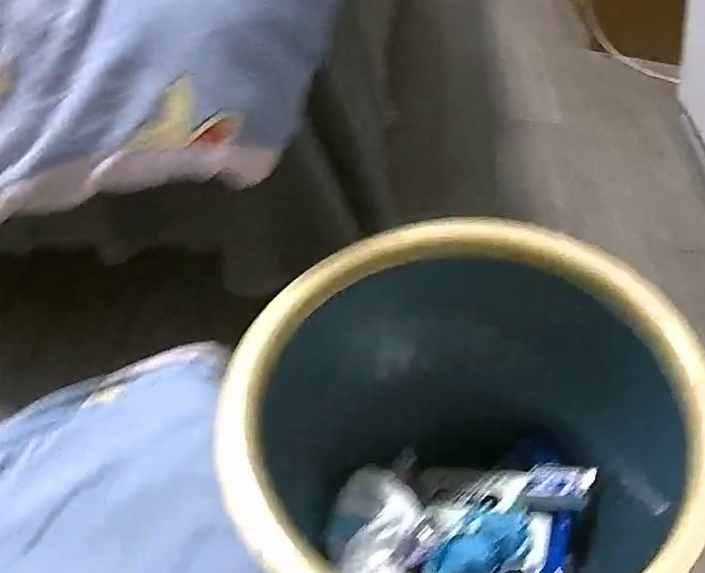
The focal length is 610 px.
- Tell me the distance from the camera to point (74, 520). (Unit: cm)
- ~28.2 cm
- Estimate how far point (351, 418) lies from point (92, 414) in the physical scene. (Unit: cm)
- ~17.8 cm
- Estimate the camera's range to point (93, 270). (Unit: cm)
- ~79.9 cm
- Checking: how far is point (351, 418) from my camera right now? (Unit: cm)
- ~41.9 cm
- How far back from the lens is point (164, 117)? (Unit: cm)
- ~33.0 cm
- What depth does the camera see point (579, 347) at? (Unit: cm)
- ~37.7 cm
- How far off is point (703, 494) from whoever took this picture? (Unit: cm)
- ~23.9 cm
